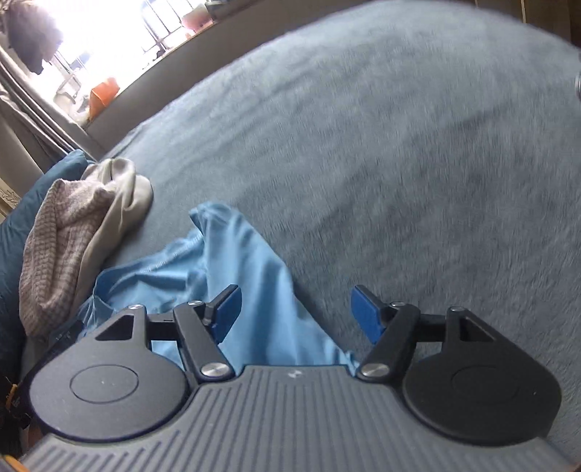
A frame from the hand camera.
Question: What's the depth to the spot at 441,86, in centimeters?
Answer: 25.5 cm

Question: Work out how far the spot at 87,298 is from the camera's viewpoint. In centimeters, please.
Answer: 32.8 cm

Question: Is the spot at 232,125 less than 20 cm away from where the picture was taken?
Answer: no

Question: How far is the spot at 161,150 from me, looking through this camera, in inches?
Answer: 19.9 in

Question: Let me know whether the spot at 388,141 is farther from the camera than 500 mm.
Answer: no

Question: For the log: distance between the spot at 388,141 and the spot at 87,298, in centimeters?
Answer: 47.2 cm

